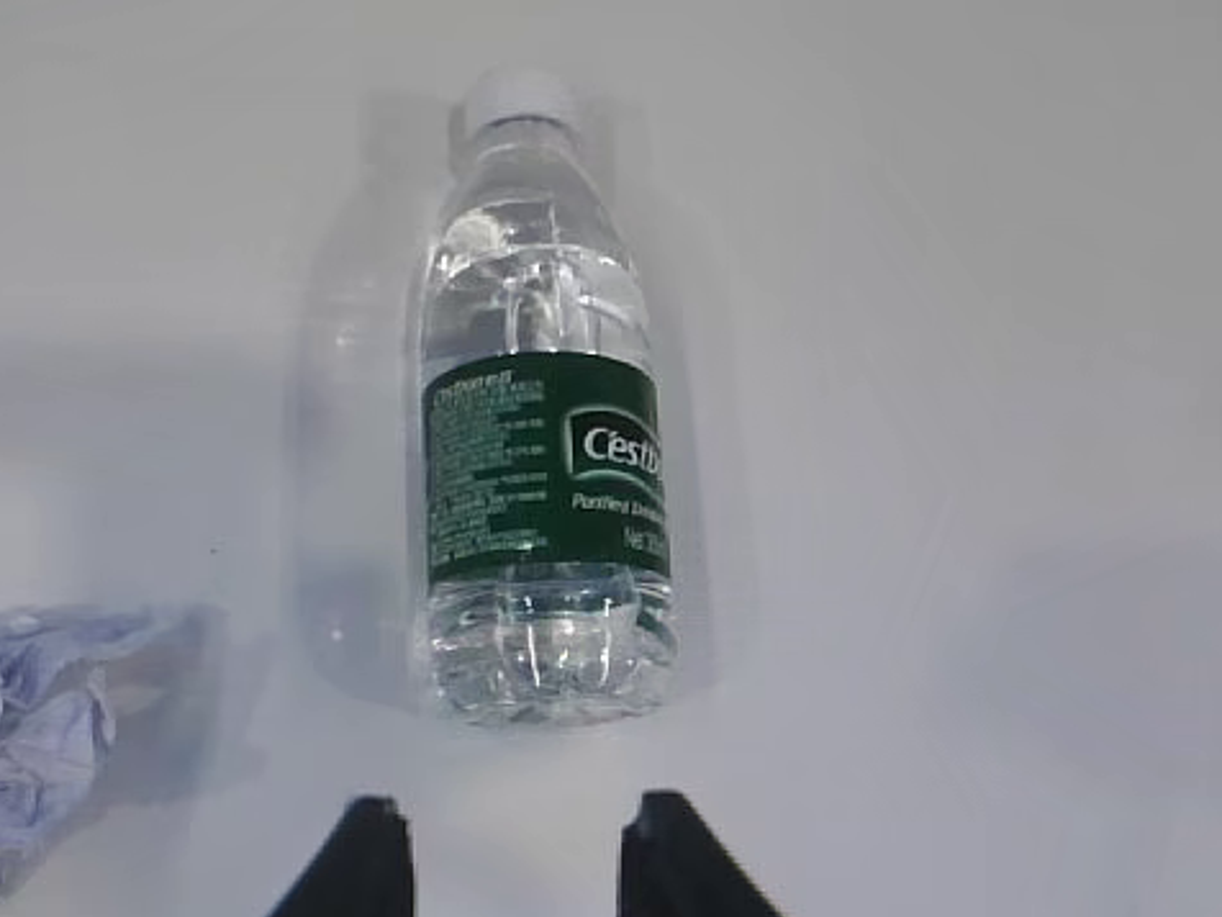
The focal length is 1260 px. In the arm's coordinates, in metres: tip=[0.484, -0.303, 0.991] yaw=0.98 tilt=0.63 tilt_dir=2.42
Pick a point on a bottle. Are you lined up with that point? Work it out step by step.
Bottle: at (550, 579)
Going straight down, the gripper lands at: (422, 824)
Gap right in the image ≈ 0.026 m
Gap up in the image ≈ 0.055 m
Image right, in the arm's axes = (cos(yaw), sin(yaw)) = (cos(0.98), sin(0.98)) = (0.557, 0.830)
Image up, in the arm's axes = (-sin(yaw), cos(yaw)) = (-0.830, 0.557)
Move = gap right × image right + gap up × image up = 0.026 × (0.557, 0.830) + 0.055 × (-0.830, 0.557) = (-0.031, 0.052) m
New position = tip + move = (0.484, -0.303) + (-0.031, 0.052) = (0.453, -0.251) m
Length of the move = √((-0.031)² + 0.052²) = 0.061 m
Lined up (within 0.02 m)? 0.061 ≥ 0.02, so no
